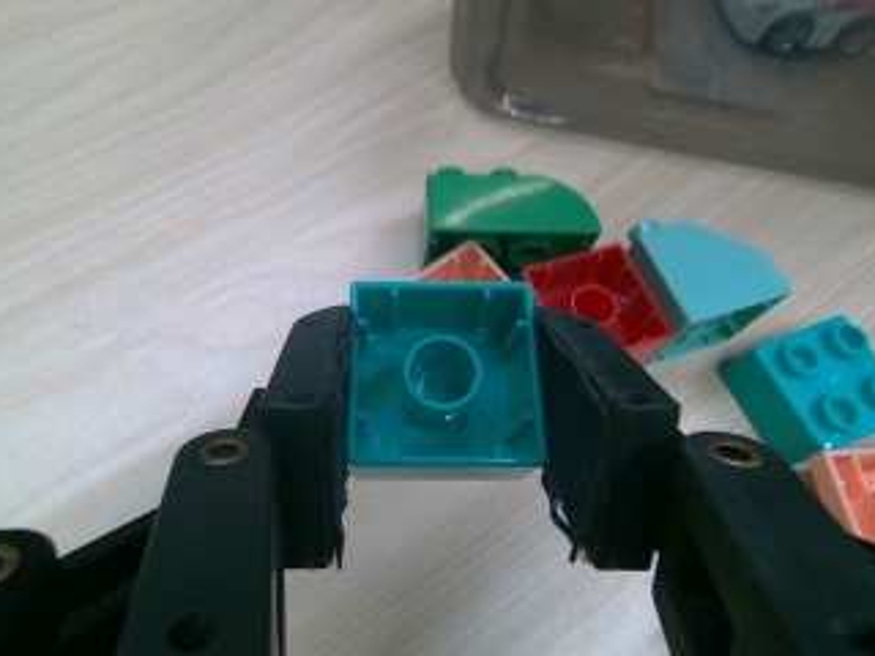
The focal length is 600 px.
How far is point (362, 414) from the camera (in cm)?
10.0
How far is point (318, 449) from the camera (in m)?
0.076
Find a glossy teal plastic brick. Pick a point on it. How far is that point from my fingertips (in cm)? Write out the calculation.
Where the fingertips would meet: pixel (441, 368), depth ~ 11.4 cm
Glossy teal plastic brick: pixel (818, 394), depth ~ 15.7 cm
Ahead = object depth - fingertip depth = 15.7 - 11.4 = 4.3 cm
Right of the fingertips ~ 10.5 cm
Down from the fingertips ~ 1.0 cm
Straight-line distance = sqrt(ahead**2 + right**2 + down**2) = sqrt(4.3**2 + 10.5**2 + 1.0**2) = 11.4 cm
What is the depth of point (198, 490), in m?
0.065
